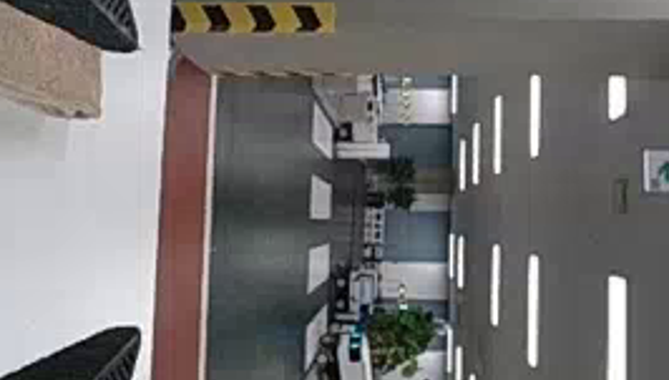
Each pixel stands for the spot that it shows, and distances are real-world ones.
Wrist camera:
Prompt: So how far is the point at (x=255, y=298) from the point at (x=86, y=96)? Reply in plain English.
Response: roughly 13 feet

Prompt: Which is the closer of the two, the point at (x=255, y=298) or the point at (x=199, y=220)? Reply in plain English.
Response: Pretty sure it's the point at (x=199, y=220).

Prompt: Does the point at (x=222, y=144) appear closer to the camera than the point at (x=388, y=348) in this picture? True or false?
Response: True.

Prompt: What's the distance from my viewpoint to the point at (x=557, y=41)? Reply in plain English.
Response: 8 feet from the camera.

